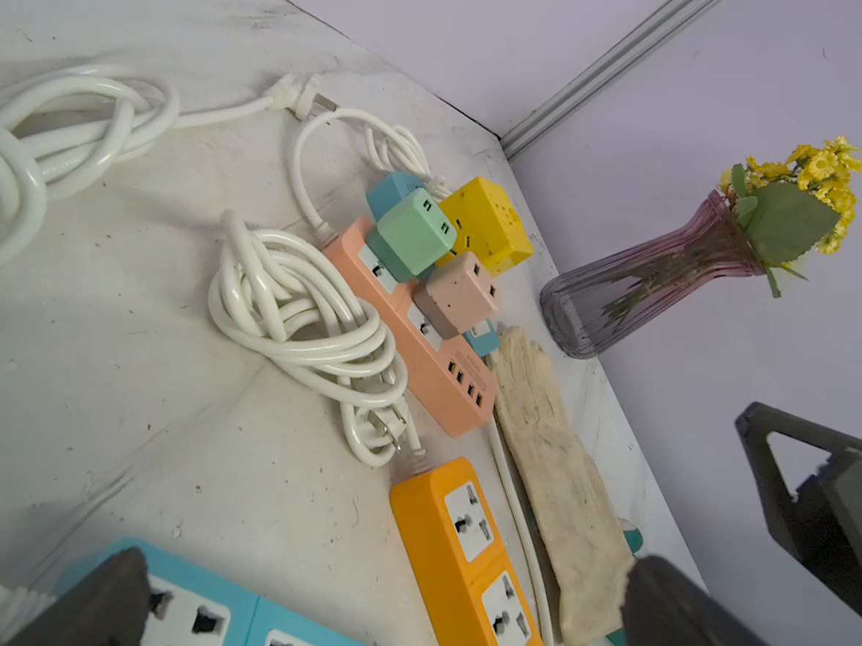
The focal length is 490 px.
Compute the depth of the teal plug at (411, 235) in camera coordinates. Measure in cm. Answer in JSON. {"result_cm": 31.5}
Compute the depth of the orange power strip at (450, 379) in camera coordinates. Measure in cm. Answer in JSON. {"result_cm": 33.4}
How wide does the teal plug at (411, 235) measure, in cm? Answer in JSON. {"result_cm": 5.0}
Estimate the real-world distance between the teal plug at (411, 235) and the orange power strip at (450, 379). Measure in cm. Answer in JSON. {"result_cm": 9.5}
